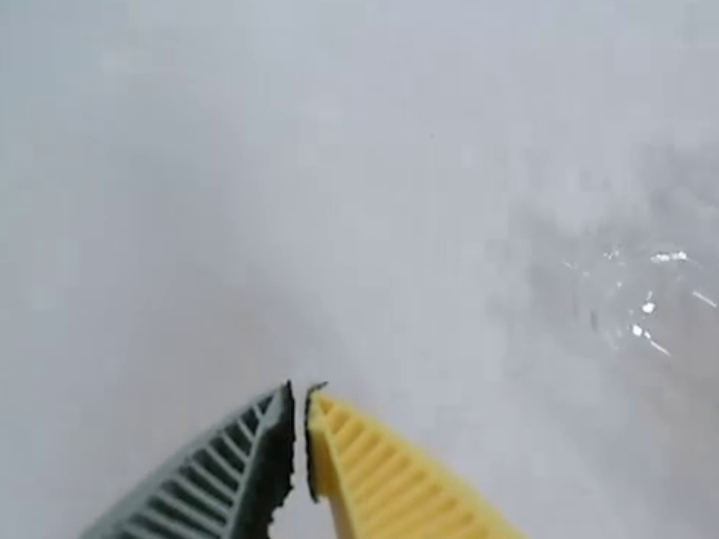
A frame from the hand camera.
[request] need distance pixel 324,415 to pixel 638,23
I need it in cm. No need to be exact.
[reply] Approx. 19 centimetres
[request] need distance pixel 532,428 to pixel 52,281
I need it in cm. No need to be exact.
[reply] Approx. 19 centimetres
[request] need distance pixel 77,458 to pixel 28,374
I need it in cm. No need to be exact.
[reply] Approx. 4 centimetres
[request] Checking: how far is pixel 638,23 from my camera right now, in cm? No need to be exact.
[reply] Approx. 24 centimetres
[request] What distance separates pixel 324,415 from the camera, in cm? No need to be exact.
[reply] Approx. 12 centimetres
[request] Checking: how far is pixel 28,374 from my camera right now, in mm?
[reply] Approx. 249 millimetres
